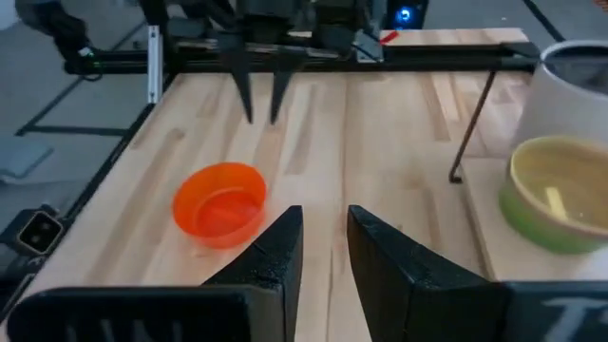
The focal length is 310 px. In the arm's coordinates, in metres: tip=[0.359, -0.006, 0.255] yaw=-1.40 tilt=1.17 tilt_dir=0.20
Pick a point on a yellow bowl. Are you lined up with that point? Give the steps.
Yellow bowl: at (560, 191)
Spot straight below the gripper: below the picture
Gap right in the picture: about 0.261 m
Gap up in the picture: about 0.165 m
Picture right, in the arm's axes = (cos(yaw), sin(yaw)) = (cos(-1.40), sin(-1.40)) = (0.170, -0.985)
Picture up, in the arm's axes = (-sin(yaw), cos(yaw)) = (0.985, 0.170)
Move = gap right * picture right + gap up * picture up = 0.261 * (0.170, -0.985) + 0.165 * (0.985, 0.170) = (0.207, -0.229) m
New position = tip + move = (0.359, -0.006) + (0.207, -0.229) = (0.566, -0.235) m
Distance to move = sqrt(0.207^2 + (-0.229)^2) = 0.309 m
Lined up (within 0.02 m)? 0.309 >= 0.02, so no
